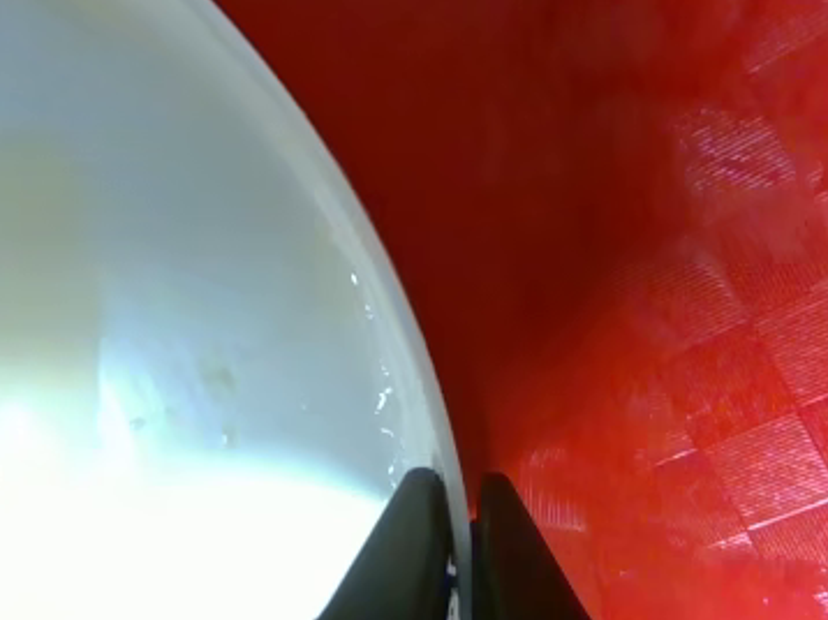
**Question:** Relative to the gripper's current aim, how far over and up or down is the white plate at (26, 237)? Report lengths in m.
**Answer:** left: 0.060 meters, up: 0.027 meters

**Question:** In gripper-forward terms, how far away is the white plate at (26, 237) from the tips? Report lengths in m.
**Answer:** 0.022 meters

